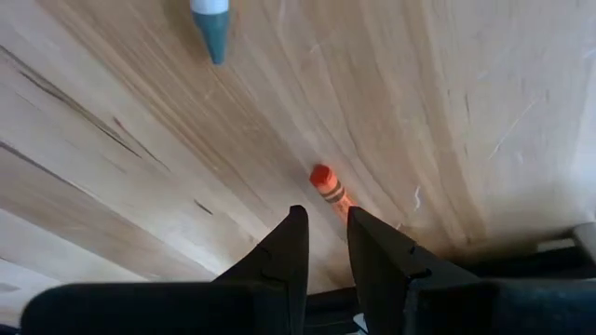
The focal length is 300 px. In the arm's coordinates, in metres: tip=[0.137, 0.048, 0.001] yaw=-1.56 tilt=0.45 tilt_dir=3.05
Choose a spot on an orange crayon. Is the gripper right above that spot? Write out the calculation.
Orange crayon: at (328, 191)
Where the gripper would land: (332, 198)
Error right in the picture ≈ -0.002 m
Error up in the picture ≈ 0.005 m
Picture right, in the arm's axes = (cos(yaw), sin(yaw)) = (cos(-1.56), sin(-1.56)) = (0.011, -1.000)
Picture up, in the arm's axes = (-sin(yaw), cos(yaw)) = (1.000, 0.011)
Move = error right * picture right + error up * picture up = -0.002 * (0.011, -1.000) + 0.005 * (1.000, 0.011) = (0.005, 0.002) m
Target = tip + move = (0.137, 0.048) + (0.005, 0.002) = (0.142, 0.050) m
Distance to move = sqrt(0.005^2 + 0.002^2) = 0.005 m
Lined up (within 0.02 m)? 0.005 < 0.02, so yes
